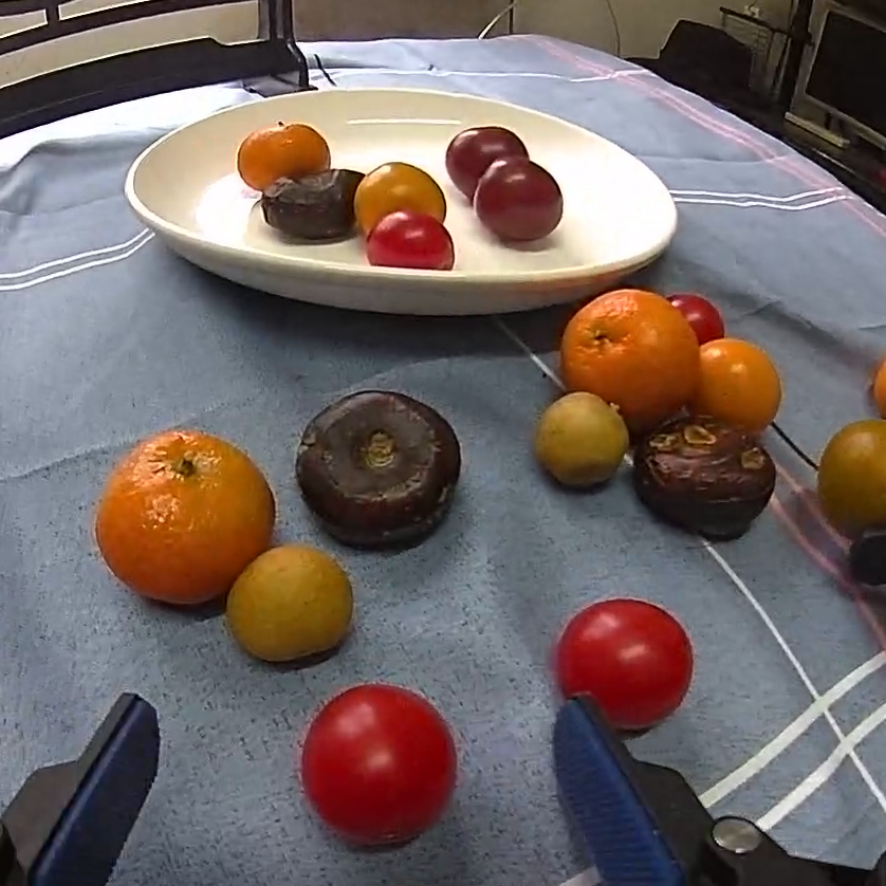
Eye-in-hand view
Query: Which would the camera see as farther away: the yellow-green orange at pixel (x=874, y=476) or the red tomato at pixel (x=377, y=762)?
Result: Probably the yellow-green orange.
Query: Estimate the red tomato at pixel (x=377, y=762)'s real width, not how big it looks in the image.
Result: 2.8 cm or so.
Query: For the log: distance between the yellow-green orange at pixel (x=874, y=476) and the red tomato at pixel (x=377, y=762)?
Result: Best guess: 14.7 cm.
